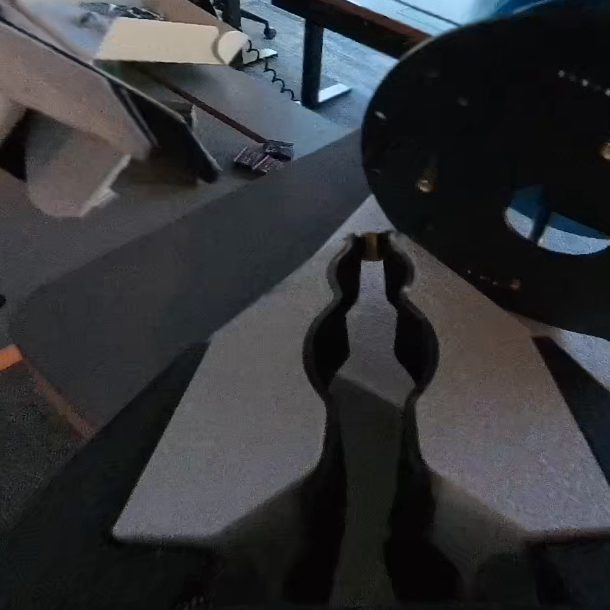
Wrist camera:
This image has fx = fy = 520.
What's the camera depth reading for the surface at column 222, row 154 in centimeters? Format: JSON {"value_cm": 96.1}
In this picture, how far from the camera is the surface at column 342, row 475 in centimeters? Format: JSON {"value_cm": 18.2}
Which has the larger distance to the camera, the surface at column 200, row 239 or the surface at column 148, row 12? Format: JSON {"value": "surface at column 148, row 12"}
Depth reading at the surface at column 24, row 437 in centimeters? Format: JSON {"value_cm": 135.6}
What's the depth to the surface at column 394, row 369 in centimeters? Format: JSON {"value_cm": 22.1}
What's the depth of the surface at column 59, row 331 in this frame in centimeters? Format: JSON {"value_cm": 23.3}
